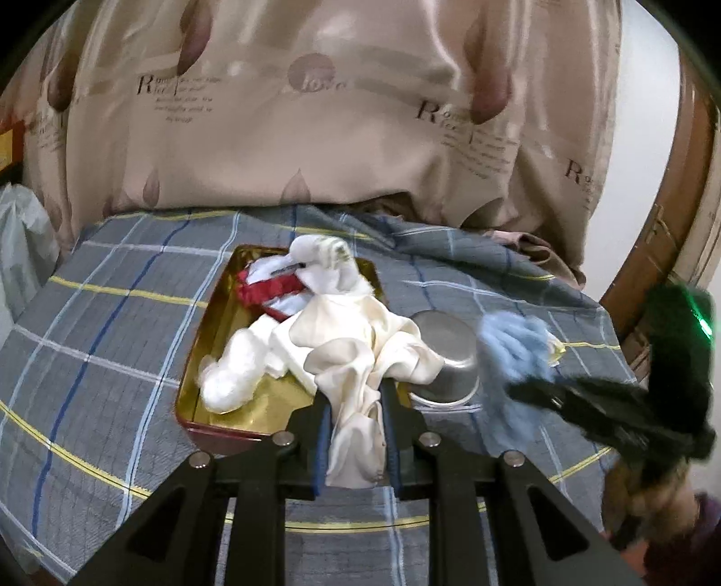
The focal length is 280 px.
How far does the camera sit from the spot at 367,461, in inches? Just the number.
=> 3.4
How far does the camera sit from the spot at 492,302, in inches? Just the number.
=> 17.6
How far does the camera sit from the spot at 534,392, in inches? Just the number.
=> 5.6
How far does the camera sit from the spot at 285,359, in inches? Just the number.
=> 9.2
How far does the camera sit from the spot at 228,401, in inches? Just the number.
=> 7.4
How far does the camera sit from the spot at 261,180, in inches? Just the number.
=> 16.2
